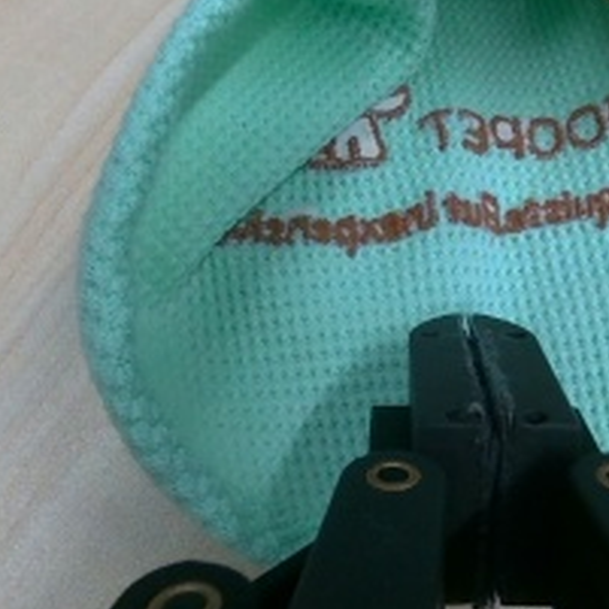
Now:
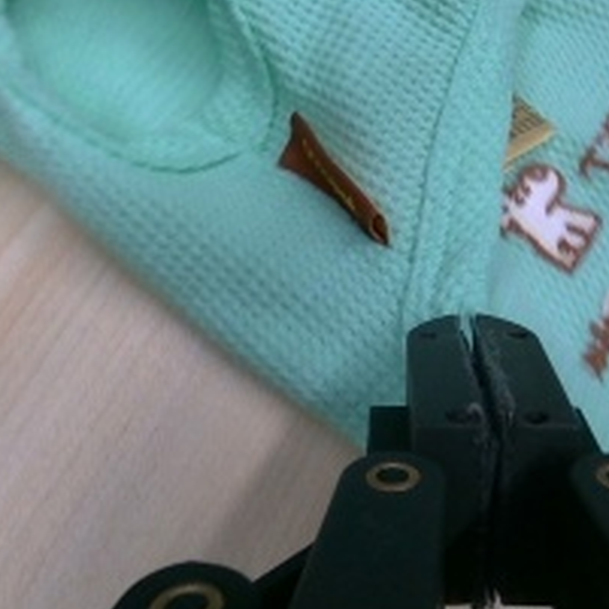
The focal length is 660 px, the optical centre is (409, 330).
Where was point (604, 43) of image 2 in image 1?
out of view
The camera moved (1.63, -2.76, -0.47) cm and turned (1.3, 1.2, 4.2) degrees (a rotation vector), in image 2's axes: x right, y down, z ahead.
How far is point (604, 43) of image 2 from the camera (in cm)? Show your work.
In image 1: out of view, so can't triangulate
Depth ~ 15.2 cm
